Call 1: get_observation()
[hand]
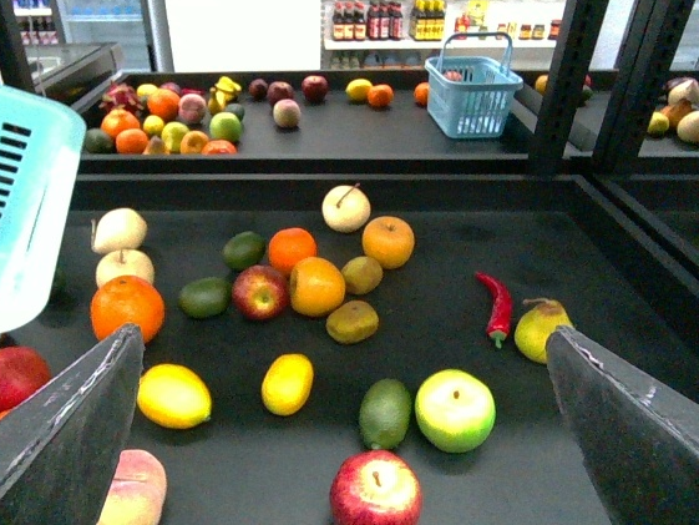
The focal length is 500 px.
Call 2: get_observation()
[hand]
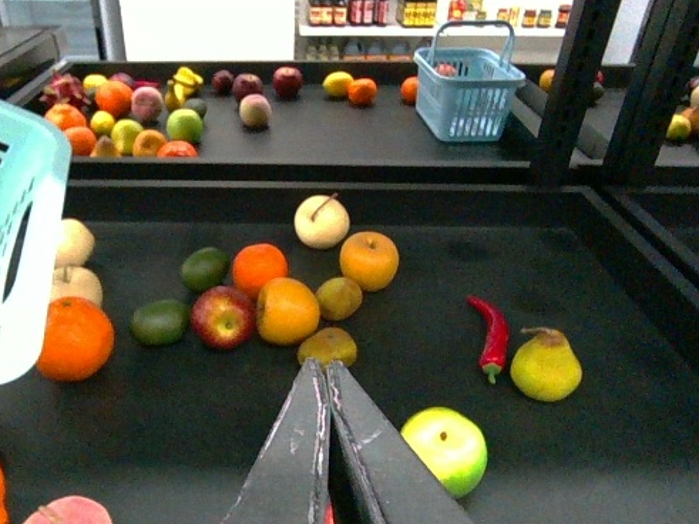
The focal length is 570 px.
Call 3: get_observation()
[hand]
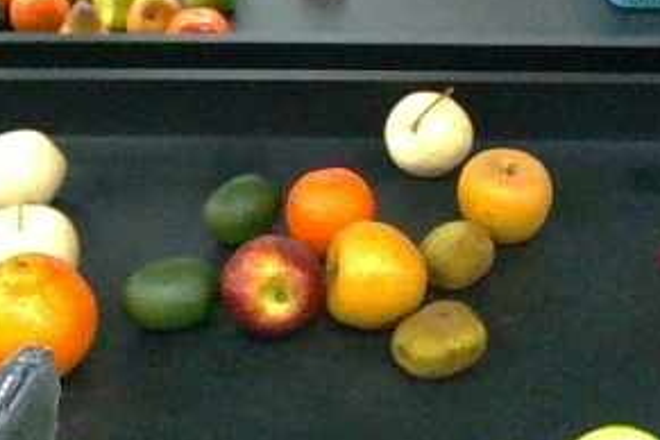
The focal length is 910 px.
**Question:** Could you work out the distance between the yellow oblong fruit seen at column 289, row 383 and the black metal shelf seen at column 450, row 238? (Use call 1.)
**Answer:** My estimate is 0.463 m.

